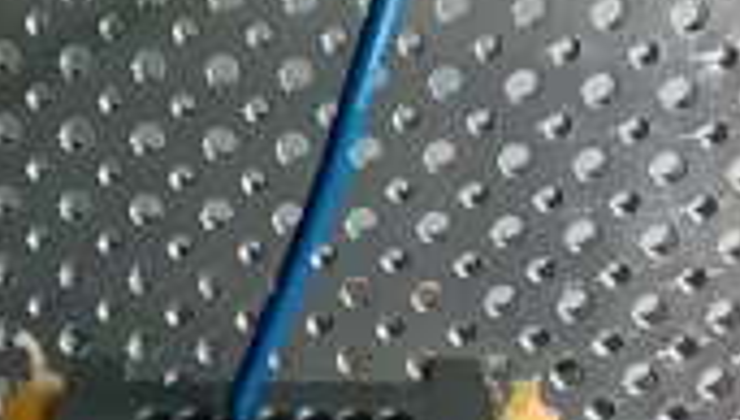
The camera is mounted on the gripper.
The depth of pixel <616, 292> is 14 in.
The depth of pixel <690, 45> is 14 in.
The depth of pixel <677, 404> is 15 in.
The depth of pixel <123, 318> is 14 in.
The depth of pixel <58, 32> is 14 in.
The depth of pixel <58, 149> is 14 in.
